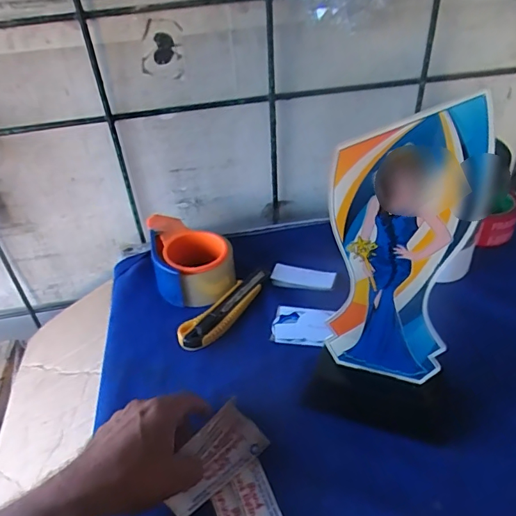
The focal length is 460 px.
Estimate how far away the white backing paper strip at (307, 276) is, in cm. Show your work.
Edge pixels: (271, 273), (333, 284)
True span across the view: about 8.2 cm
Span in the image = sqrt((333 - 271)^2 + (284 - 273)^2) = 63 px
Depth = focal length * true span / span in the image = 460 * 8.2 / 63 = 59.9 cm
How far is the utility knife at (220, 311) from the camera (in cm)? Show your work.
Edge pixels: (179, 344), (269, 275)
True span across the view: about 13.9 cm
Span in the image = sqrt((269 - 179)^2 + (344 - 275)^2) = 113 px
Depth = focal length * true span / span in the image = 460 * 13.9 / 113 = 56.6 cm
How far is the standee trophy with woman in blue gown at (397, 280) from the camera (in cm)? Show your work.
Edge pixels: (454, 102), (386, 430)
True span across the view: about 26.1 cm
Span in the image = sqrt((454 - 386)^2 + (430 - 102)^2) = 335 px
Depth = focal length * true span / span in the image = 460 * 26.1 / 335 = 35.8 cm
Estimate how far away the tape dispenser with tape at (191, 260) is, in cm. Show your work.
Edge pixels: (178, 218), (178, 306)
True span across the view: about 11.7 cm
Span in the image = 306 - 218 = 88 px
Depth = focal length * true span / span in the image = 460 * 11.7 / 88 = 61.2 cm
